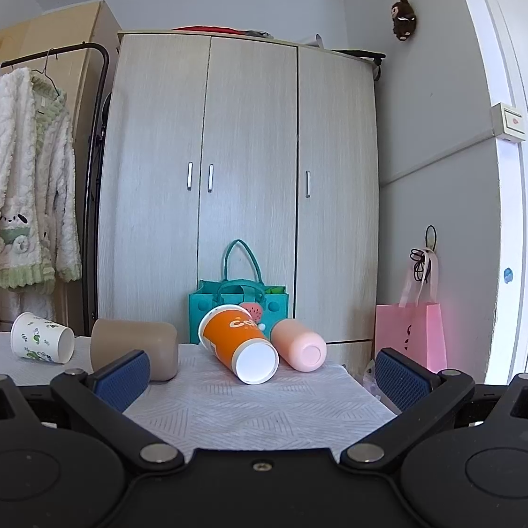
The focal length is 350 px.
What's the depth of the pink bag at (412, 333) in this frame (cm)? 97.6 cm
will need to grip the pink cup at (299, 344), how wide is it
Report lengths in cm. 5.8 cm
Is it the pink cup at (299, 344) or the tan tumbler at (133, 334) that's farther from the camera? the pink cup
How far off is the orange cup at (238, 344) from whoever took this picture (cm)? 43.7 cm
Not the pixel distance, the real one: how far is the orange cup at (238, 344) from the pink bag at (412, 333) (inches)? 28.8 in
